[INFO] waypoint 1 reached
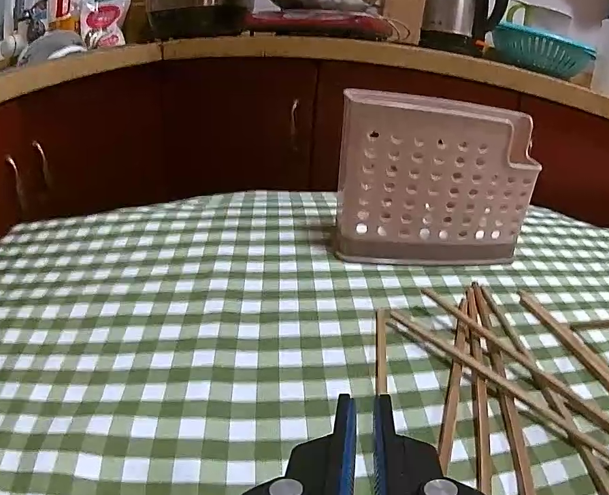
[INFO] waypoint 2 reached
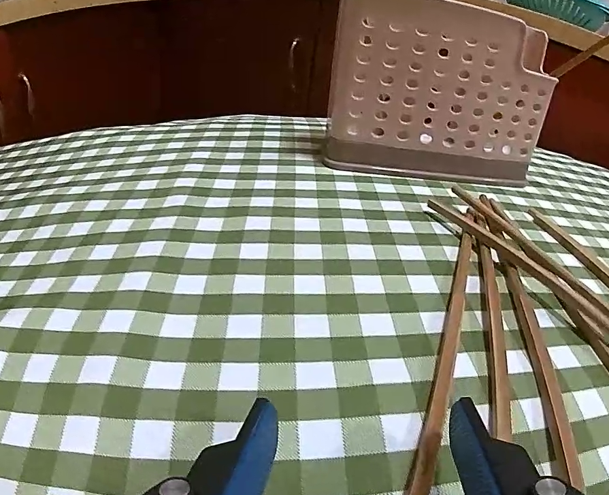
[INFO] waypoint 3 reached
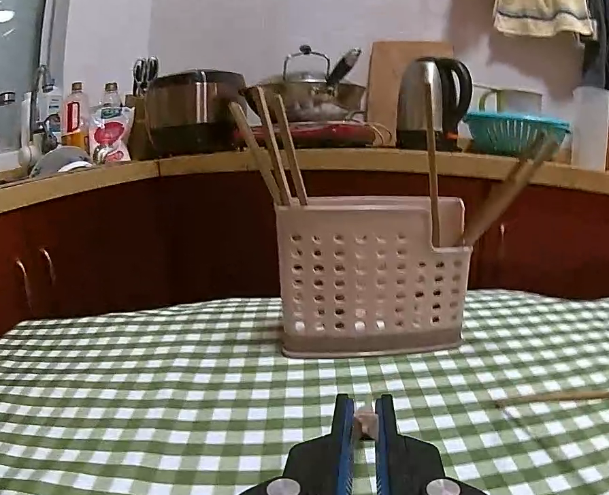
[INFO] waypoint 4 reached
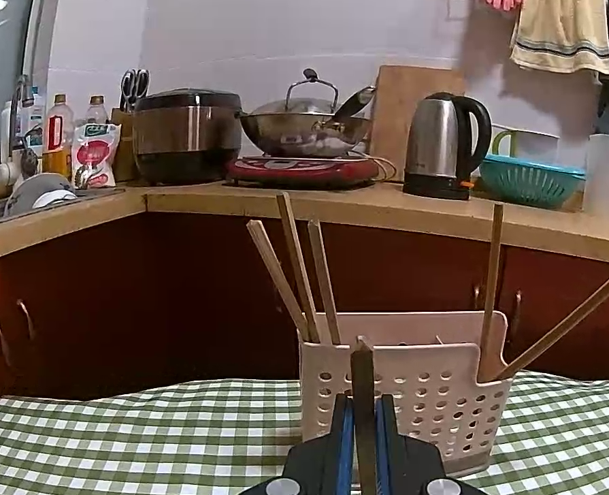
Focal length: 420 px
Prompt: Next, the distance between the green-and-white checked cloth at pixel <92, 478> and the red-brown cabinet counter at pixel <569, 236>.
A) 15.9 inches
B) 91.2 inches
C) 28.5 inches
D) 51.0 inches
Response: C

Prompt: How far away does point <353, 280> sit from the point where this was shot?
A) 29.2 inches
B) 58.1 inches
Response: A

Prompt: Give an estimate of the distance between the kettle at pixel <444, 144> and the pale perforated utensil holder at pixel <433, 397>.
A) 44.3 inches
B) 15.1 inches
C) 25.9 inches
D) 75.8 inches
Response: C

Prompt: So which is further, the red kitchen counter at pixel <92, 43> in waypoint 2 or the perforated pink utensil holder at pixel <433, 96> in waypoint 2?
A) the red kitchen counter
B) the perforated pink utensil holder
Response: A

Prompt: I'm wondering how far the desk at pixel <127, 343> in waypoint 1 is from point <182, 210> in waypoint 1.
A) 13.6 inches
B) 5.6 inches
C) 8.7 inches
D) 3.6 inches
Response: C

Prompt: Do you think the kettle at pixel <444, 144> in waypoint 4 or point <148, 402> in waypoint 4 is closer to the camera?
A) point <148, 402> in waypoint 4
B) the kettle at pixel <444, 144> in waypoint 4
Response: A

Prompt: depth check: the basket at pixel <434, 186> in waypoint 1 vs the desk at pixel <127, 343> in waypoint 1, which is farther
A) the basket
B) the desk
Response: A

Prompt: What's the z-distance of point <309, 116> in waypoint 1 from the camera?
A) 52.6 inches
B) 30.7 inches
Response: B

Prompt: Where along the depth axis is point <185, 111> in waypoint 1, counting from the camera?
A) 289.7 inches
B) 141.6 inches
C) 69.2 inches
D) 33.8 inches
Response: D

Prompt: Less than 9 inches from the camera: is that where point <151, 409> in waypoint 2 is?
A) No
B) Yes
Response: B

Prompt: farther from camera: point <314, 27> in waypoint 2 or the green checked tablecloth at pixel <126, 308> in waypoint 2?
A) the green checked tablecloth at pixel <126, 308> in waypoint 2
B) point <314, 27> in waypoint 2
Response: B

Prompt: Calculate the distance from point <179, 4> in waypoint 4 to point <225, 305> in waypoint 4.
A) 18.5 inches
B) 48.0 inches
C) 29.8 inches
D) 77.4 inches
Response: B

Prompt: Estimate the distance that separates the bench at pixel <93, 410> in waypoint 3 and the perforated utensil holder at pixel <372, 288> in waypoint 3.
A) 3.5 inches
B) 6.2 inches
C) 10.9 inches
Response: C

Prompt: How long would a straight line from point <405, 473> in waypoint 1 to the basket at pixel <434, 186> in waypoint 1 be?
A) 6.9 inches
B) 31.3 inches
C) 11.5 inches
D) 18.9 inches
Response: C

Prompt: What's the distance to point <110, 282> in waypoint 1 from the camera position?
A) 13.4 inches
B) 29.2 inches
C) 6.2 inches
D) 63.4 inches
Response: A

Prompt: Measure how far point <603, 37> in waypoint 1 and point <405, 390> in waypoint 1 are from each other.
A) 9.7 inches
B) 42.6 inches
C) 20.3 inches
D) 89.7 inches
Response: B

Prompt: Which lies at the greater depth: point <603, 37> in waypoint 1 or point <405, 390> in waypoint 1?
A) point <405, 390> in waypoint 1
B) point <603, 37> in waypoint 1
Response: B

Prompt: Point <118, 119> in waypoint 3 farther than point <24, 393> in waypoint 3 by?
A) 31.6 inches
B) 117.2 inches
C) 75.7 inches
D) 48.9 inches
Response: A

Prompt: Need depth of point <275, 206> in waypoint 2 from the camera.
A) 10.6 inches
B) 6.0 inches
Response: A

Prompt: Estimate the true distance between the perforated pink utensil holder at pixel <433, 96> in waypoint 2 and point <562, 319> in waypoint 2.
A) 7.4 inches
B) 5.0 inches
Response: A

